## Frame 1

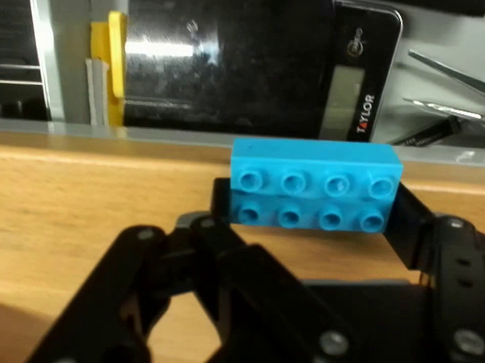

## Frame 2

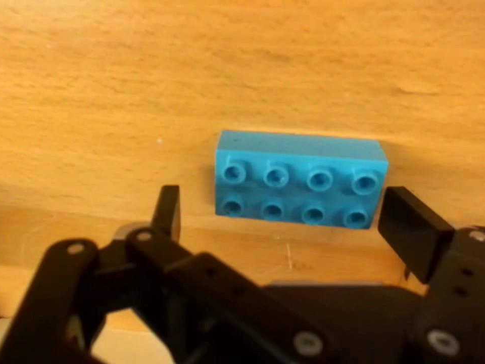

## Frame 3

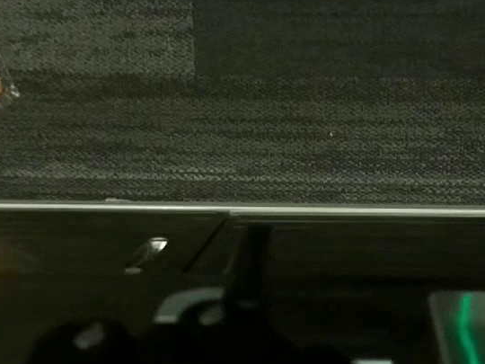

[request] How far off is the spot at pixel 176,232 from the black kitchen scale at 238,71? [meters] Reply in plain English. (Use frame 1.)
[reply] Just about 0.197 m.
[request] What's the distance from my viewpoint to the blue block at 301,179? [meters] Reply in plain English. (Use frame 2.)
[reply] Somewhere near 0.157 m.
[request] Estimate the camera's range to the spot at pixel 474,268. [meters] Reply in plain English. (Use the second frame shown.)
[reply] Its depth is about 0.098 m.
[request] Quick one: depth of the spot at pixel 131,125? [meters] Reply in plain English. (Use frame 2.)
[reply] About 0.172 m.
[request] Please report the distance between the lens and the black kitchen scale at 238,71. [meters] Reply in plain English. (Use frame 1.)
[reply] About 0.291 m.
